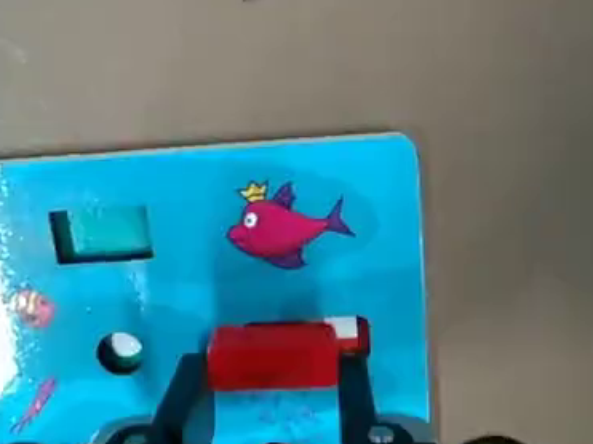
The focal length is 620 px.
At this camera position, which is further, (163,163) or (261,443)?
(261,443)

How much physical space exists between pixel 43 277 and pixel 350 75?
0.094 meters

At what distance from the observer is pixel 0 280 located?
0.164m

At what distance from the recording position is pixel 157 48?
0.149 m

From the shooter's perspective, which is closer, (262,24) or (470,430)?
(262,24)

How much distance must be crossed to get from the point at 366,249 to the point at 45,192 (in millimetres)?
82

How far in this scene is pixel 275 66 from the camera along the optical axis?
150mm

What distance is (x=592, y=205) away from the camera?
0.158 metres

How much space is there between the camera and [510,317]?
6.58 inches

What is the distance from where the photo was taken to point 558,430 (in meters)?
0.177

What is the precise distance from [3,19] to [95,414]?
0.106 meters

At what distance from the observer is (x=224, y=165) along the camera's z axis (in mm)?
153

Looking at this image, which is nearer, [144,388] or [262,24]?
[262,24]

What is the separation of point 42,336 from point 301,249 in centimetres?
7.3

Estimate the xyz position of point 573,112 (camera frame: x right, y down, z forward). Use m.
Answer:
(0.069, -0.027, 0.151)

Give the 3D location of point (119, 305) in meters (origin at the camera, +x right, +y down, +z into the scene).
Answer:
(-0.046, 0.022, 0.165)

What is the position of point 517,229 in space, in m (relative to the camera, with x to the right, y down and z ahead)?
(0.057, 0.002, 0.160)

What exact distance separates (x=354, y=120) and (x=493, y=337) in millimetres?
70

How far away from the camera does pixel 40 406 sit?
0.174 metres

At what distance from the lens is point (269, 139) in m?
0.155

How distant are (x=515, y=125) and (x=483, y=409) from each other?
3.13 inches
